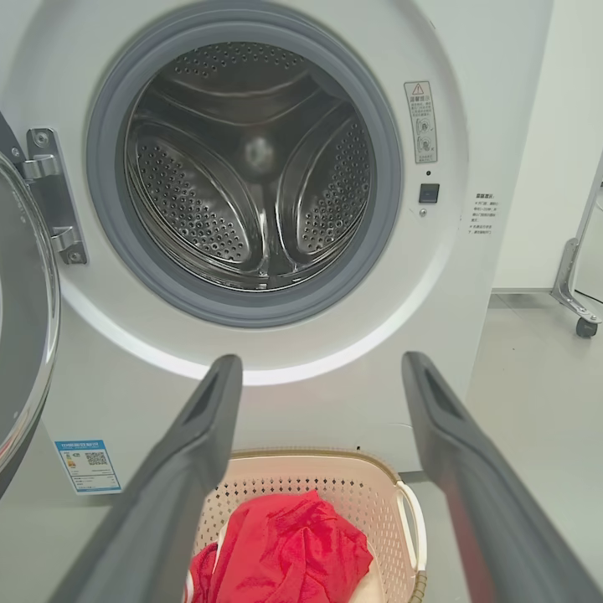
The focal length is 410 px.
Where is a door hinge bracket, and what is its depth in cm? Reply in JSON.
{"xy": [43, 168], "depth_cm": 40.7}
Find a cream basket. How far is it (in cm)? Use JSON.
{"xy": [353, 480], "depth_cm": 55.9}
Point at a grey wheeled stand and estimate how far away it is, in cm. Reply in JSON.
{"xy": [561, 291], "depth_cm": 123.3}
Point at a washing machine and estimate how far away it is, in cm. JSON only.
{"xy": [118, 189], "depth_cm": 44.4}
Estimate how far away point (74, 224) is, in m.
0.446
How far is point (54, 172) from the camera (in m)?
0.415
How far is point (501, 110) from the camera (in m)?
0.416
